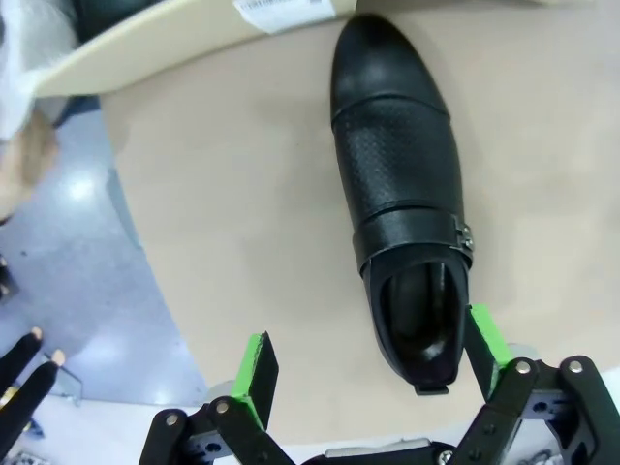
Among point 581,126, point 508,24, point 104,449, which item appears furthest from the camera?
point 104,449

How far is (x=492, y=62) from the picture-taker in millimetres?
231

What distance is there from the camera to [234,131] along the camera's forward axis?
0.270 m

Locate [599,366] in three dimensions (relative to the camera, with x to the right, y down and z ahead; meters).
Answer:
(0.381, 0.170, 0.330)

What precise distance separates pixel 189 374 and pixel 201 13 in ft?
5.753

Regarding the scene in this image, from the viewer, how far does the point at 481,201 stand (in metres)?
0.273

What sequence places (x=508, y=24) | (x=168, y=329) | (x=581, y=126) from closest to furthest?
1. (x=508, y=24)
2. (x=581, y=126)
3. (x=168, y=329)

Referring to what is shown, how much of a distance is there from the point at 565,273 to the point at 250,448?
13.56 inches

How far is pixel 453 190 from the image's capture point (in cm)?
22.1

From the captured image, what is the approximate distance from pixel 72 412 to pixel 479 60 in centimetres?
295.6

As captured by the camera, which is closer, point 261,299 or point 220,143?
point 220,143

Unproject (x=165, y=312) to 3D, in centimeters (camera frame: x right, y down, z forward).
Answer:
(-66.2, 33.5, 147.7)

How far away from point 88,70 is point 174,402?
195.0 cm

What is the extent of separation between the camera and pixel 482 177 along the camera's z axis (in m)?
0.266

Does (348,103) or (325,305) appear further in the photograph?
(325,305)

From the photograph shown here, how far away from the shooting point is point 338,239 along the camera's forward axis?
0.969 ft

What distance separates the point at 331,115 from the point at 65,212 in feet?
5.239

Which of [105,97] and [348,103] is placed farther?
[105,97]

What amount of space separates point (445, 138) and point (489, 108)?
0.066 metres

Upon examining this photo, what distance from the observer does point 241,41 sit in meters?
0.241

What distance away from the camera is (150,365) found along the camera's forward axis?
5.341ft

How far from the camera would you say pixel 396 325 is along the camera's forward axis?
234 millimetres

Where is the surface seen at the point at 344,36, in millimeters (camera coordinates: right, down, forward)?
(23, -139, 214)
